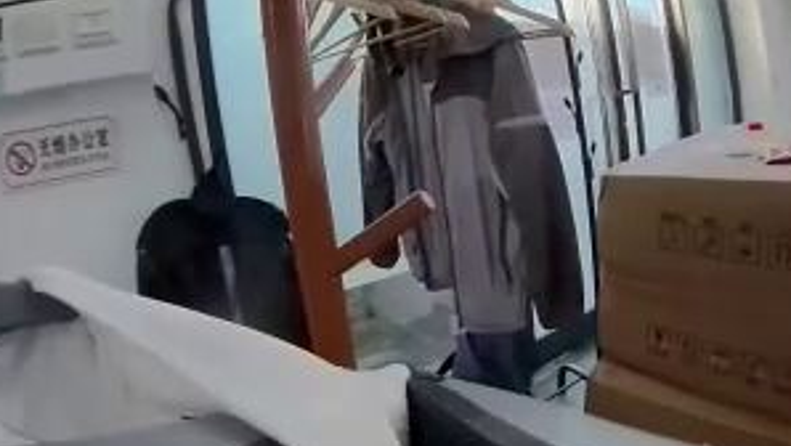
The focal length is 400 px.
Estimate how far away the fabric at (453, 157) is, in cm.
94.9
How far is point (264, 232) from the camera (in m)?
0.666
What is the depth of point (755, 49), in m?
2.490
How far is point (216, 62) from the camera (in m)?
0.968
